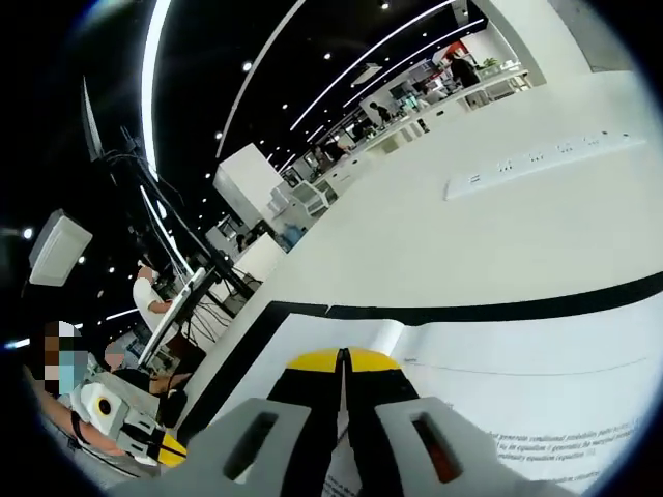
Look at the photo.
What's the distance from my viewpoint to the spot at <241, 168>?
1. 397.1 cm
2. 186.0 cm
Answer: 1.
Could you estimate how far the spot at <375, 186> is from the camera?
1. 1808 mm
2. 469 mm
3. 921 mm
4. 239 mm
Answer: 2.
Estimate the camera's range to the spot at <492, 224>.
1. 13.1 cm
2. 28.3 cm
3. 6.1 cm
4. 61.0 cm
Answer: 1.
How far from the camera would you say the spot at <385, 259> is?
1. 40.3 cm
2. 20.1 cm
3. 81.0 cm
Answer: 2.
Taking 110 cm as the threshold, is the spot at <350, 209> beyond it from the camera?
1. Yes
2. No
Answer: 2.
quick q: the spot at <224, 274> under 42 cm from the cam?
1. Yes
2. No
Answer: 2.
